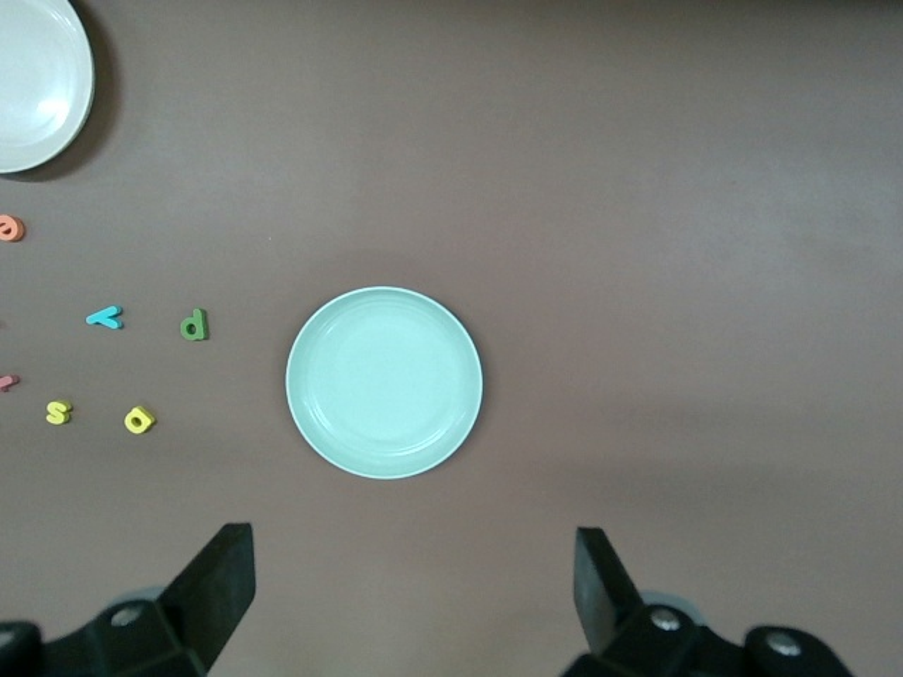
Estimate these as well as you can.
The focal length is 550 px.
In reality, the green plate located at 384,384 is 20.1 cm wide.
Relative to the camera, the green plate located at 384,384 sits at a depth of 57.3 cm.
